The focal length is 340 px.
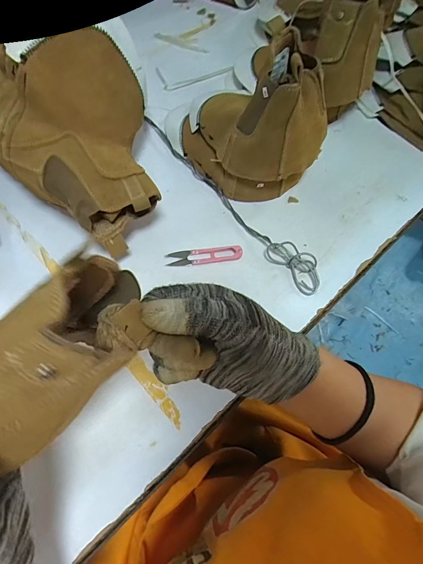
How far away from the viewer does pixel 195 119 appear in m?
0.53

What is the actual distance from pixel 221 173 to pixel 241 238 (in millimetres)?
102

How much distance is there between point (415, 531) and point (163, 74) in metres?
0.73

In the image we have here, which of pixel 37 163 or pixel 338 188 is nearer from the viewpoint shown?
pixel 37 163

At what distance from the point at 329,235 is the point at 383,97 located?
320 mm

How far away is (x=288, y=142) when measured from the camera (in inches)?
16.34

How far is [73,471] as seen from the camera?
0.33m

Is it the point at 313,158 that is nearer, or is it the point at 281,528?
the point at 281,528

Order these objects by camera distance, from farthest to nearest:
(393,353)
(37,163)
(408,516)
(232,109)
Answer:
(393,353) → (232,109) → (37,163) → (408,516)

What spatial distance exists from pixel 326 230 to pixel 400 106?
0.29 metres

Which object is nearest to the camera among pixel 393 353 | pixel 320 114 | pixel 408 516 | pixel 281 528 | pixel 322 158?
pixel 408 516

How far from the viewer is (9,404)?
0.528 feet

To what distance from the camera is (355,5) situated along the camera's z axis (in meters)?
0.45

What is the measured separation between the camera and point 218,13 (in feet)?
2.47

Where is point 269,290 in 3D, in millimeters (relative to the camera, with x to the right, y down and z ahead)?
(75, 11, 438)

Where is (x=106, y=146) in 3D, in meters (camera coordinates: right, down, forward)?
(-0.128, -0.166, 0.410)

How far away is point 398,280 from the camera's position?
1.38m

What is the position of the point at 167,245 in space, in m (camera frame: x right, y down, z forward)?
(-0.061, -0.051, 0.466)

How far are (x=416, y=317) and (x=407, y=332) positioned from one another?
0.08 metres

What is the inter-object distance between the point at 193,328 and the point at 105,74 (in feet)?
1.16

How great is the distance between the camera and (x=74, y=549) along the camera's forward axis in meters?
0.31

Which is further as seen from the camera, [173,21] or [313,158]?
[173,21]

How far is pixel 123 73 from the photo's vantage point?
16.81 inches
